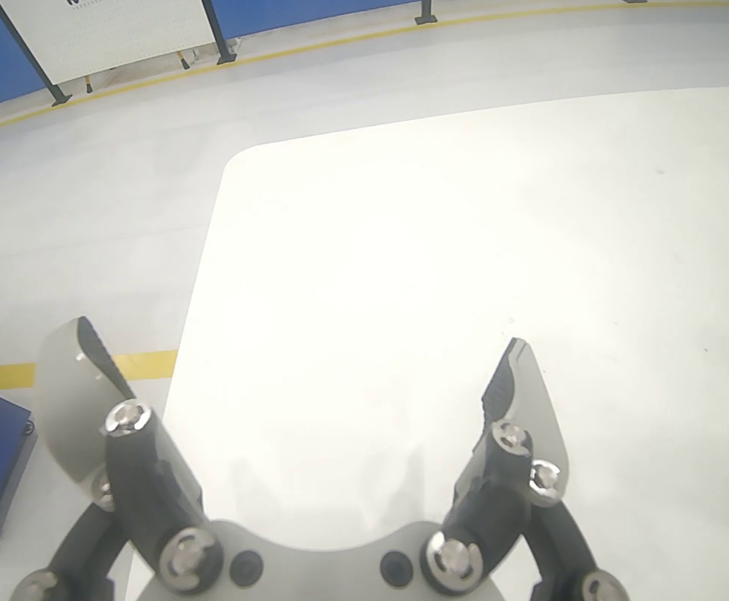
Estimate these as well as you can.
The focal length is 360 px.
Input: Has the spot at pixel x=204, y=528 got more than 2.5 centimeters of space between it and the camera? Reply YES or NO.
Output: YES
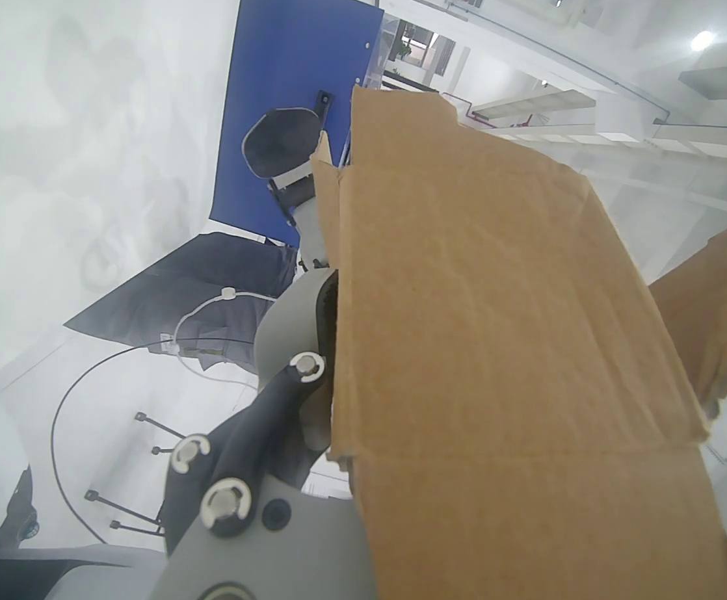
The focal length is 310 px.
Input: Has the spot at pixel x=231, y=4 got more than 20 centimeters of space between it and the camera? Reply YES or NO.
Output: YES
